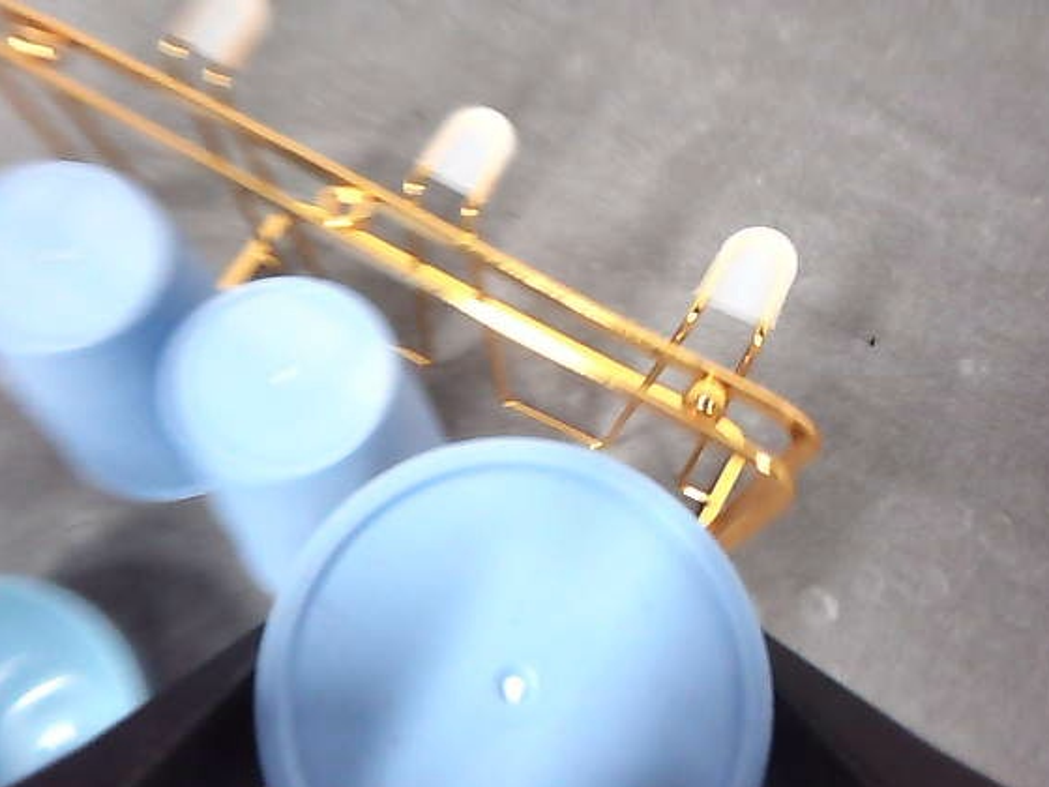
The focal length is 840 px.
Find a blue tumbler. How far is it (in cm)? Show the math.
Position in the image: (516, 683)
Opposite edges: (257, 668), (767, 668)
Size in pixels = 767 - 257 = 510 px
Real size ≈ 5.5 cm
Depth = focal length * real size / size in pixels = 840 * 5.5 / 510 = 9.1 cm
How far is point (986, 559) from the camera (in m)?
0.323
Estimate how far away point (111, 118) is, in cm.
39.6
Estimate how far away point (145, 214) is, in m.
0.223
